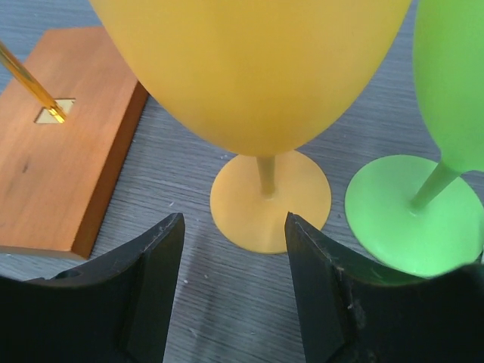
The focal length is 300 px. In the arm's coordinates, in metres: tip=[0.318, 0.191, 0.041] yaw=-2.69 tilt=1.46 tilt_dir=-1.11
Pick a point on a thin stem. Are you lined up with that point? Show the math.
Thin stem: pixel (266, 164)
Going straight down, the gripper lands at: (240, 242)
Error right in the image ~ 0.019 m
Error up in the image ~ 0.022 m
Image right, in the arm's axes = (cos(yaw), sin(yaw)) = (cos(-2.69), sin(-2.69)) = (-0.900, -0.436)
Image up, in the arm's axes = (-sin(yaw), cos(yaw)) = (0.436, -0.900)
Move = error right * image right + error up * image up = 0.019 * (-0.900, -0.436) + 0.022 * (0.436, -0.900) = (-0.008, -0.028) m
Goal = tip + move = (0.318, 0.191) + (-0.008, -0.028) = (0.310, 0.163) m
Length of the move = sqrt((-0.008)**2 + (-0.028)**2) = 0.029 m
Lined up (within 0.02 m)? 0.029 >= 0.02, so no
